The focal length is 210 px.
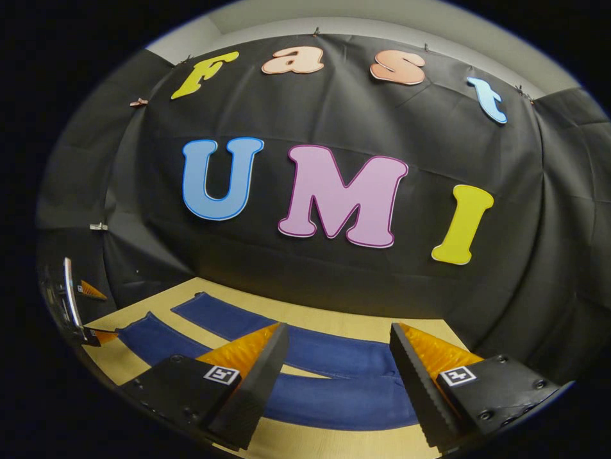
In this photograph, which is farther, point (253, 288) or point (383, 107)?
point (253, 288)

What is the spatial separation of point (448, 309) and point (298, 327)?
21.51 inches

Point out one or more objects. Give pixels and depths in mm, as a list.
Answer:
- jeans (334, 390): 314 mm

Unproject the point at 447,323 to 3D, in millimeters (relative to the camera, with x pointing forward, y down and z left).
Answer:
(581, 424, -541)

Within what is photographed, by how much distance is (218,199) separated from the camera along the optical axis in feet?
2.092

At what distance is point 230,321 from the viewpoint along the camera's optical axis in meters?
0.548

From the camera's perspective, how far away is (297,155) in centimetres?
55.7

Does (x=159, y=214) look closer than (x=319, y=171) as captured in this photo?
No

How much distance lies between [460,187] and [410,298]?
44.3 cm

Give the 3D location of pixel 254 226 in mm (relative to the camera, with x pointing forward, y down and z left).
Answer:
(639, -12, 162)

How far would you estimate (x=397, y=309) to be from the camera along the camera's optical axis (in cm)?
60.8

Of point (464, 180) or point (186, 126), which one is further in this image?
point (186, 126)

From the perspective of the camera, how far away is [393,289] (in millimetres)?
589

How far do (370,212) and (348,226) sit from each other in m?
0.076

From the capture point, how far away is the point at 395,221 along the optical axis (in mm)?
547

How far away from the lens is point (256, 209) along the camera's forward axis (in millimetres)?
625

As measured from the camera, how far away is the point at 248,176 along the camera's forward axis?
0.600 metres

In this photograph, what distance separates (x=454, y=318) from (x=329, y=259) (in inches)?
22.71
